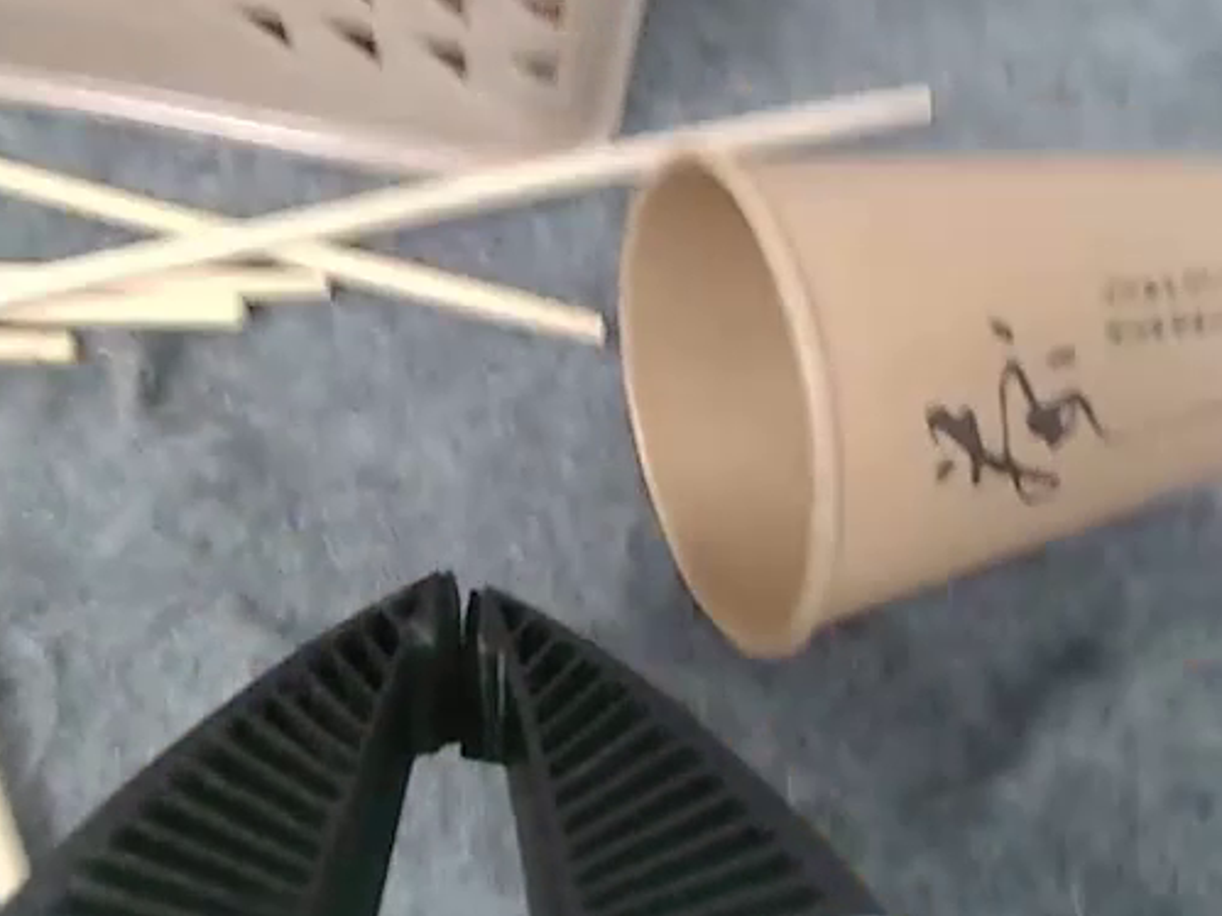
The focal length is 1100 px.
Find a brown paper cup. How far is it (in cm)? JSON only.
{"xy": [912, 368], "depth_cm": 12.8}
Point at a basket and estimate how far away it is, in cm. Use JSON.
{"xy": [400, 1], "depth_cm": 17.5}
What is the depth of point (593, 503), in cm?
19.6
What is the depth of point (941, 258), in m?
0.13
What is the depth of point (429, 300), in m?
0.21
